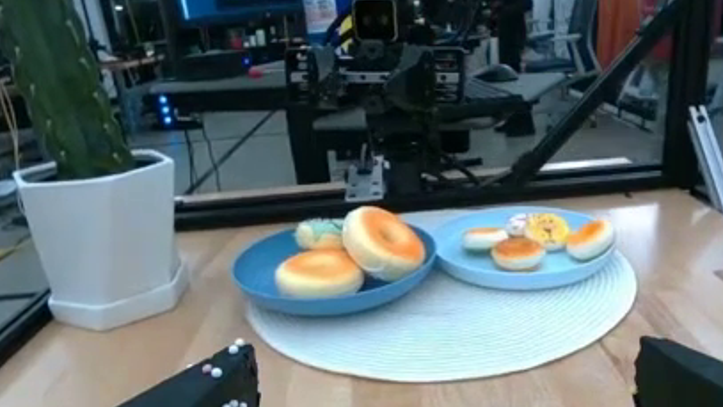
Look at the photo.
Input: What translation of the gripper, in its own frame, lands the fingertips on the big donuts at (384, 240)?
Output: 1.5 centimetres left, 11.5 centimetres down, 40.8 centimetres forward.
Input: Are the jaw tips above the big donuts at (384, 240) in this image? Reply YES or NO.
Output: NO.
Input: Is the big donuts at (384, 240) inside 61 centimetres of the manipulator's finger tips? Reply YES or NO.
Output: YES.
